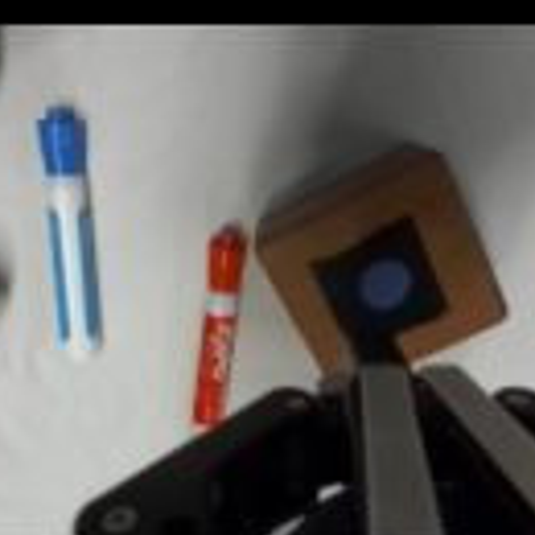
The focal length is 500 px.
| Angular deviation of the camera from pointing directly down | 17 degrees |
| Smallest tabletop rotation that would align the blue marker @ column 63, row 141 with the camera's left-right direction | 88 degrees |
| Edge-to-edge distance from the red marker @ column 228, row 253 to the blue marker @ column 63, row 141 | 51 mm |
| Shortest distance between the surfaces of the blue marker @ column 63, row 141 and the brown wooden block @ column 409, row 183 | 79 mm |
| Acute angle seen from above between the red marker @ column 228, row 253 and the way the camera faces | 7 degrees |
